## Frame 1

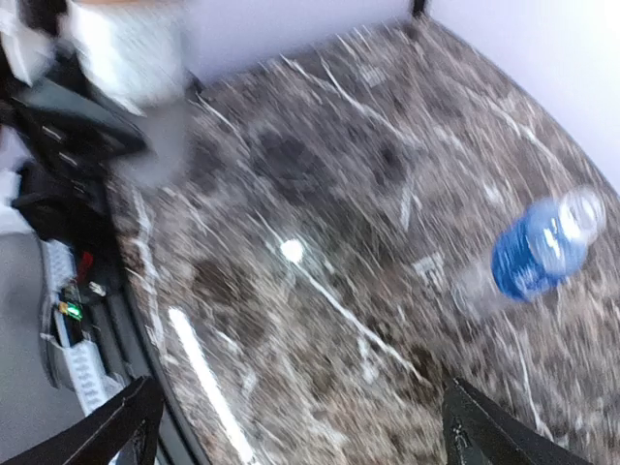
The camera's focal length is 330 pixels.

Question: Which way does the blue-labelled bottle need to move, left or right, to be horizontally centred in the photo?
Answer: left

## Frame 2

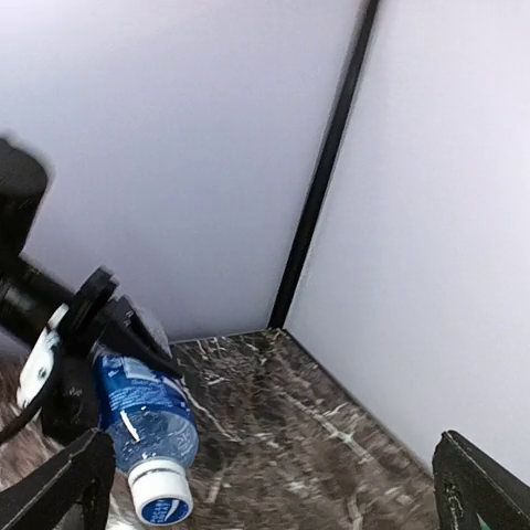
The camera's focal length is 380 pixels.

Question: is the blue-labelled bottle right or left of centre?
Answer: left

